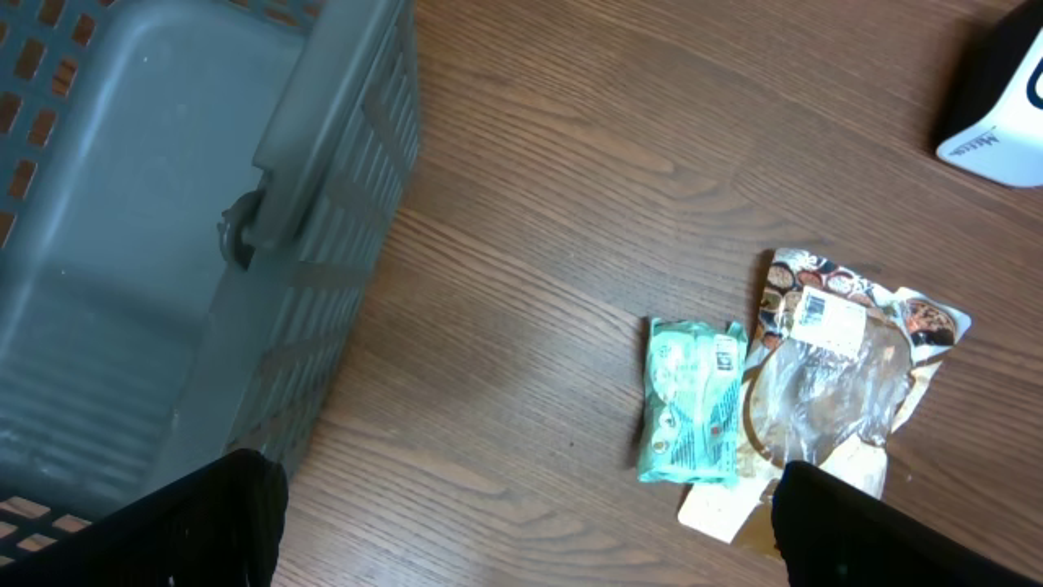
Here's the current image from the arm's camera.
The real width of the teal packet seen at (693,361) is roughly 6.8 centimeters.
